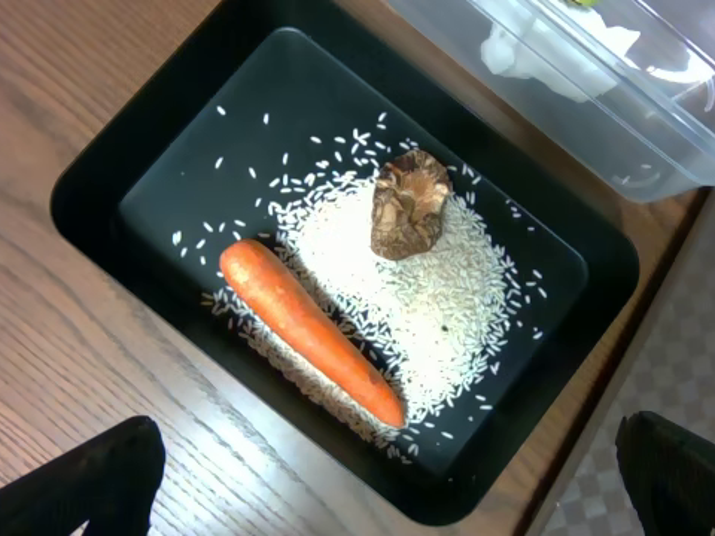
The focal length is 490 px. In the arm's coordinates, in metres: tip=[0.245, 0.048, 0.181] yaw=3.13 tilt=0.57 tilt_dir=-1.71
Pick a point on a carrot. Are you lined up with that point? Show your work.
Carrot: at (261, 280)
Spot straight below the gripper: (364, 363)
Offset right in the image ≈ -0.055 m
Offset up in the image ≈ 0.043 m
Image right, in the arm's axes = (cos(yaw), sin(yaw)) = (cos(3.13), sin(3.13)) = (-1.000, 0.012)
Image up, in the arm's axes = (-sin(yaw), cos(yaw)) = (-0.012, -1.000)
Move = offset right × image right + offset up × image up = -0.055 × (-1.000, 0.012) + 0.043 × (-0.012, -1.000) = (0.054, -0.044) m
Goal = tip + move = (0.245, 0.048) + (0.054, -0.044) = (0.299, 0.004) m
Distance to move = √(0.054² + (-0.044)²) = 0.070 m
Lined up (within 0.02 m)? 0.070 ≥ 0.02, so no
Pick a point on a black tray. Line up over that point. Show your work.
Black tray: at (321, 79)
Spot straight below the gripper: (364, 363)
Offset right in the image ≈ -0.029 m
Offset up in the image ≈ 0.171 m
Image right, in the arm's axes = (cos(yaw), sin(yaw)) = (cos(3.13), sin(3.13)) = (-1.000, 0.012)
Image up, in the arm's axes = (-sin(yaw), cos(yaw)) = (-0.012, -1.000)
Move = offset right × image right + offset up × image up = -0.029 × (-1.000, 0.012) + 0.171 × (-0.012, -1.000) = (0.027, -0.171) m
Goal = tip + move = (0.245, 0.048) + (0.027, -0.171) = (0.272, -0.123) m
Distance to move = √(0.027² + (-0.171)²) = 0.173 m
Lined up already (within 0.02 m)? 0.173 ≥ 0.02, so no
